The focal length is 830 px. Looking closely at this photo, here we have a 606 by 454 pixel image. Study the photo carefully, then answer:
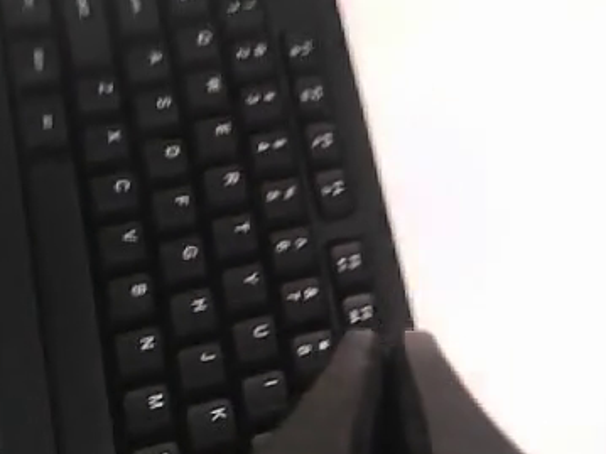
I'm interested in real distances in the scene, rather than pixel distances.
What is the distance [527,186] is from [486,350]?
69 mm

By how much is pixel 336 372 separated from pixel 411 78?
0.827 ft

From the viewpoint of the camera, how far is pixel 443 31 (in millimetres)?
343

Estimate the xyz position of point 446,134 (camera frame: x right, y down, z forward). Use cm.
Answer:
(5.8, -3.8, 33.3)

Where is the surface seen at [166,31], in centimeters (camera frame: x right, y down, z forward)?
(-5.2, -7.5, 32.2)

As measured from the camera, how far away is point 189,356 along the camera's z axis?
29.0 cm

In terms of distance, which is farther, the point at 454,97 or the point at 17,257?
the point at 454,97

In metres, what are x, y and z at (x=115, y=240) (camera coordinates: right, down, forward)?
(-0.065, 0.005, 0.298)

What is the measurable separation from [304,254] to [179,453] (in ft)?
0.259

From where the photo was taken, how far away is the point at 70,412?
285 mm

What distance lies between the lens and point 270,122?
31.4 centimetres

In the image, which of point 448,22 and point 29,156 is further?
point 448,22

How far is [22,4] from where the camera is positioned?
1.046 ft

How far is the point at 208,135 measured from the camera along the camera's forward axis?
31.0 centimetres

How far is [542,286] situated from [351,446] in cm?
25.4

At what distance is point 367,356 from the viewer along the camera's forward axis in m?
0.105

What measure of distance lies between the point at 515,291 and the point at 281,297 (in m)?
0.093

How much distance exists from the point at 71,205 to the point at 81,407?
70 millimetres

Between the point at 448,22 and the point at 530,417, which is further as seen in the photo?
the point at 448,22

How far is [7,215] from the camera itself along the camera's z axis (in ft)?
0.989

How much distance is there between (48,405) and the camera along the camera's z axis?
0.287 metres
